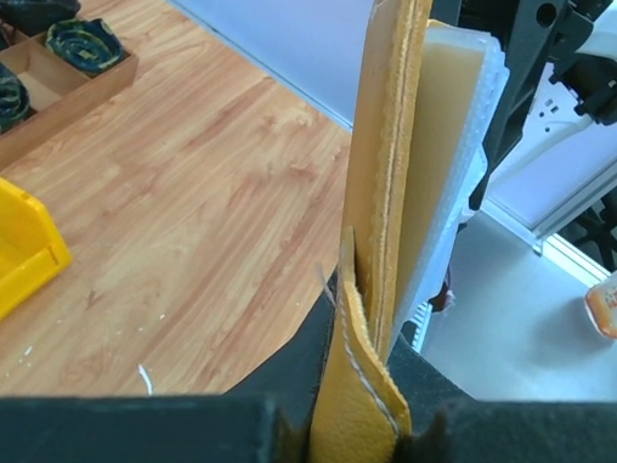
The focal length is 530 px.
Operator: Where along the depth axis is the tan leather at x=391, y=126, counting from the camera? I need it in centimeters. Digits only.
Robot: 8.1
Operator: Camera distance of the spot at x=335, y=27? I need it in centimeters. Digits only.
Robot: 90.9
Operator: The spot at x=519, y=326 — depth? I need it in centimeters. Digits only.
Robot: 81.1
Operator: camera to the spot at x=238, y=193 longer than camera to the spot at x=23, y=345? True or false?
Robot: True
